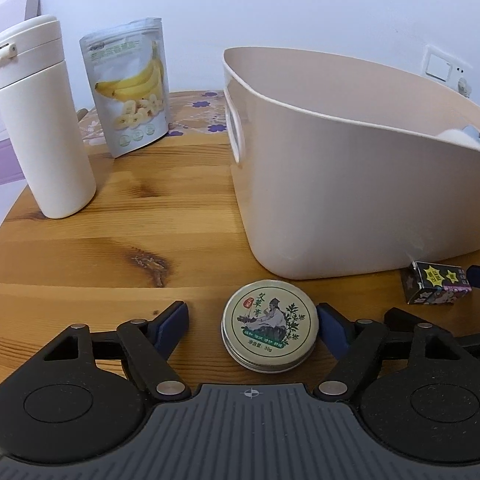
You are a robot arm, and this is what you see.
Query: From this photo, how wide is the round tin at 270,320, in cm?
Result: Approximately 4.8 centimetres.
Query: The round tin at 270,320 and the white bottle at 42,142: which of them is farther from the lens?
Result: The white bottle.
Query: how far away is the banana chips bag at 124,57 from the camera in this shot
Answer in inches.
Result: Approximately 8.8 inches.
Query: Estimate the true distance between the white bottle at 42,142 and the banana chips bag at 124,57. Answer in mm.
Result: Approximately 139 millimetres.
